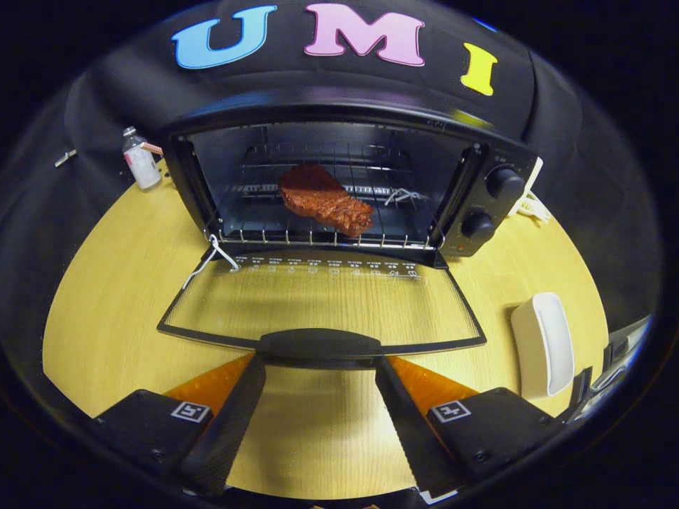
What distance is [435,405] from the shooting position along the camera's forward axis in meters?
0.073

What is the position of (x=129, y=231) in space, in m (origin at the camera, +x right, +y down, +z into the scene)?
(-0.389, -0.056, 0.297)

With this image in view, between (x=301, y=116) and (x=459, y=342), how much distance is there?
0.904 feet

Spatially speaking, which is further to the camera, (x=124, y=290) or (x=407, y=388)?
(x=124, y=290)

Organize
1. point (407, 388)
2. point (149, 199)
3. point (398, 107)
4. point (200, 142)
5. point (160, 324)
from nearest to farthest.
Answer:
point (407, 388) → point (398, 107) → point (200, 142) → point (160, 324) → point (149, 199)

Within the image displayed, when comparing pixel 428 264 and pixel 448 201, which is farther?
pixel 428 264

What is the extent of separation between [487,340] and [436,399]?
0.621 feet

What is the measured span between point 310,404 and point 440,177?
0.925ft

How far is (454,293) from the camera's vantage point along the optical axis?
0.254 m

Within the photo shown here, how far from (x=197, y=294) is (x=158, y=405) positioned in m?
0.203

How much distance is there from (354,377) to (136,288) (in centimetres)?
30.5

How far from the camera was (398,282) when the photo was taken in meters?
0.257

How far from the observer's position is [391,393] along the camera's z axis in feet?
0.327

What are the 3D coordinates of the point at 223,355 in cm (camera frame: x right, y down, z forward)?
(-11.2, 11.3, 18.4)

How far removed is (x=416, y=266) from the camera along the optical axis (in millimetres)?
275

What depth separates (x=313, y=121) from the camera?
13.2 cm

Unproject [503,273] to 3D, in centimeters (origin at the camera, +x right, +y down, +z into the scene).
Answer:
(24.4, 2.8, 28.0)

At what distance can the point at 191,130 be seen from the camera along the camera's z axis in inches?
4.88

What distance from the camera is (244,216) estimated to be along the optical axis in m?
0.282

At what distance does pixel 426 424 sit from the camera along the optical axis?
61 mm

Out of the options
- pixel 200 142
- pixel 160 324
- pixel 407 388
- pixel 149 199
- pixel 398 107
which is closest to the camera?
pixel 407 388

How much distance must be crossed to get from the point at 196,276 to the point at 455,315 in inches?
12.29
